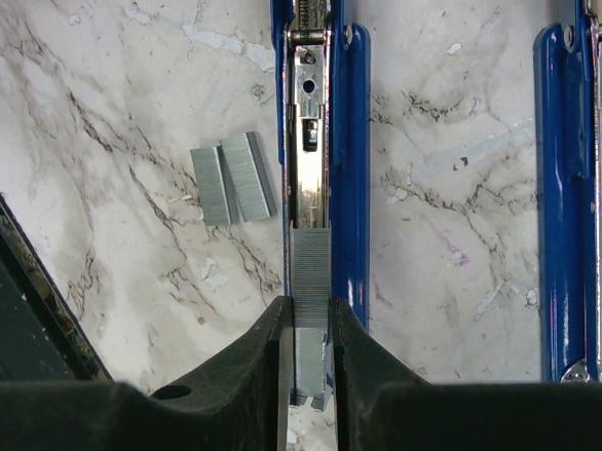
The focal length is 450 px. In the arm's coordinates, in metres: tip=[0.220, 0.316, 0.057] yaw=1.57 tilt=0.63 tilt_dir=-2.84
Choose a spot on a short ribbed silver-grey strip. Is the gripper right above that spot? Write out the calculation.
Short ribbed silver-grey strip: pixel (241, 151)
Where the gripper would land: (314, 305)
Error right in the image ~ -0.038 m
Error up in the image ~ 0.048 m
Image right, in the arm's axes = (cos(yaw), sin(yaw)) = (cos(1.57), sin(1.57)) = (0.001, 1.000)
Image up, in the arm's axes = (-sin(yaw), cos(yaw)) = (-1.000, 0.001)
Move = error right * image right + error up * image up = -0.038 * (0.001, 1.000) + 0.048 * (-1.000, 0.001) = (-0.048, -0.038) m
Target = tip + move = (0.220, 0.316) + (-0.048, -0.038) = (0.172, 0.278) m
Distance to move = sqrt((-0.048)**2 + (-0.038)**2) = 0.061 m
Lined up (within 0.02 m)? 0.061 >= 0.02, so no
